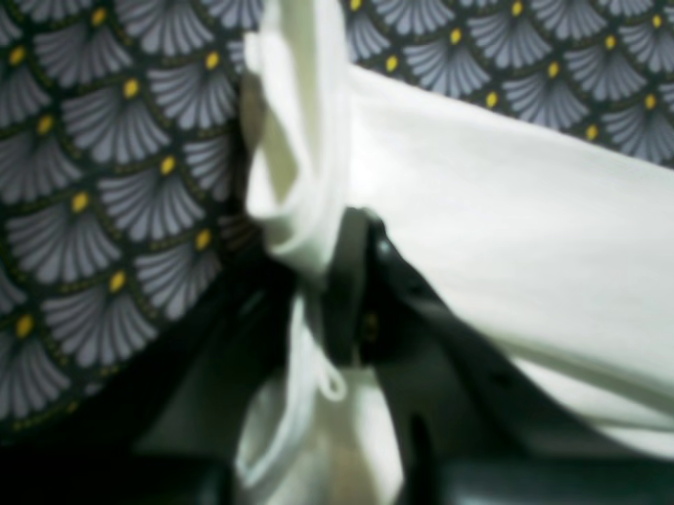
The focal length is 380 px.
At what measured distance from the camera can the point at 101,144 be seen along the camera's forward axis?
4.48 inches

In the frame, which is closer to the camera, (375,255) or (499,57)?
(375,255)

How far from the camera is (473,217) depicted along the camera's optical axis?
124mm

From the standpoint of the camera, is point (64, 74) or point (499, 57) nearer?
point (64, 74)

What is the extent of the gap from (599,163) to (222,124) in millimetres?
123

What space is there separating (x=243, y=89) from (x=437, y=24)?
71mm

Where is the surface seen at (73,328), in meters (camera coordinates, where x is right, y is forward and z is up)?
(-0.076, 0.106, -0.022)

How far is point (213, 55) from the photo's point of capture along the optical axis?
122mm

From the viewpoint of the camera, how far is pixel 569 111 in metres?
0.136

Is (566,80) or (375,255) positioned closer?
(375,255)

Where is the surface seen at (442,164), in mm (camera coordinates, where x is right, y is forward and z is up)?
(33, 123, 28)

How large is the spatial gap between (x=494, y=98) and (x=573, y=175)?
36 millimetres

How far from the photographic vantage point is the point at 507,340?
11.8 cm

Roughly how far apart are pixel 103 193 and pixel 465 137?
11.3 centimetres

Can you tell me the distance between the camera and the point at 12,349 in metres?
0.103

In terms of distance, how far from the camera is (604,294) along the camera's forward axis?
12.3cm

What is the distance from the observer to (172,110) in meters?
0.118

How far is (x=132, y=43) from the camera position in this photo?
11.9 centimetres

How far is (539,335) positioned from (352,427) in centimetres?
6.3

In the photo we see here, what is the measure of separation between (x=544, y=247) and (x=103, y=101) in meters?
0.146

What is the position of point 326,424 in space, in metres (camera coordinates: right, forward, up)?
(-0.003, 0.104, -0.048)
